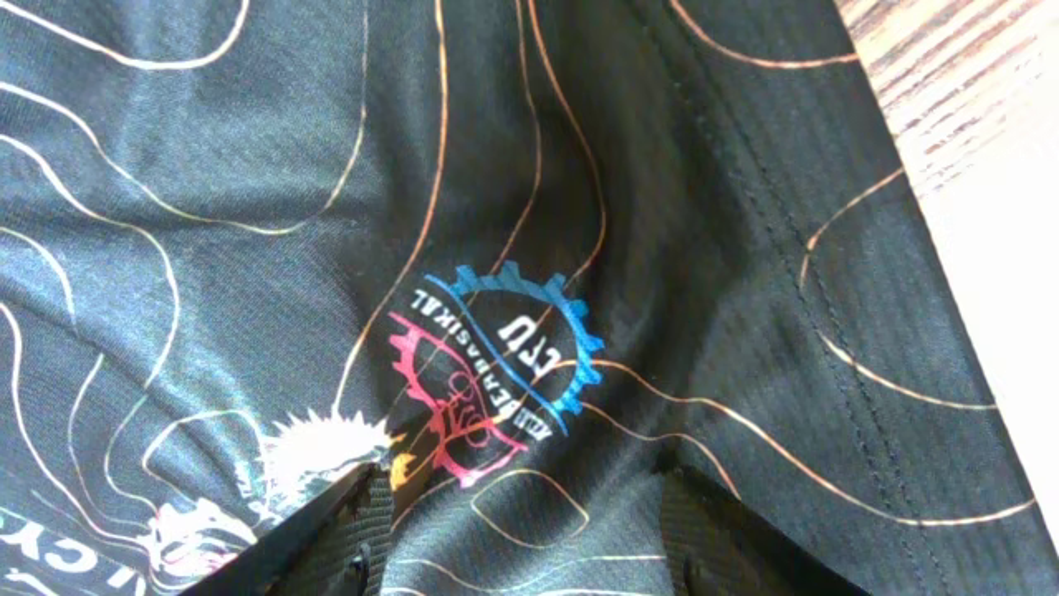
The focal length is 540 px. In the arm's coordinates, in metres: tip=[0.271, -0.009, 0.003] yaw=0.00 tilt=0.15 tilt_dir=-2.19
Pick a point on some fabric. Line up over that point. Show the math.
Fabric: at (295, 166)
Where the gripper would land: (527, 460)
Offset right in the image ≈ -0.037 m
Offset up in the image ≈ 0.053 m
Image right, in the arm's axes = (cos(yaw), sin(yaw)) = (cos(0.00), sin(0.00)) = (1.000, 0.000)
Image up, in the arm's axes = (-sin(yaw), cos(yaw)) = (0.000, 1.000)
Move = offset right × image right + offset up × image up = -0.037 × (1.000, 0.000) + 0.053 × (0.000, 1.000) = (-0.037, 0.053) m
Goal = tip + move = (0.271, -0.009) + (-0.037, 0.053) = (0.234, 0.044) m
Length of the move = √((-0.037)² + 0.053²) = 0.065 m
Lined up before moving (within 0.02 m)? 0.065 ≥ 0.02, so no
